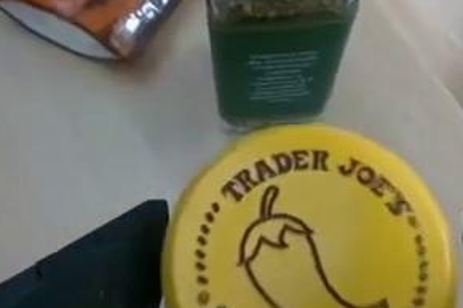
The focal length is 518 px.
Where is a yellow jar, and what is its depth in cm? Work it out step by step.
Position in the image: (307, 264)
Edges: (161, 270), (455, 270)
Size in pixels = 455 - 161 = 294 px
Physical size ≈ 4.6 cm
Distance from the camera = focal length × physical size / size in pixels = 518 × 4.6 / 294 = 8.1 cm
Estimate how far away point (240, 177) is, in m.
0.086
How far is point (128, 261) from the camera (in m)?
0.082
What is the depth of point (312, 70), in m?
0.164
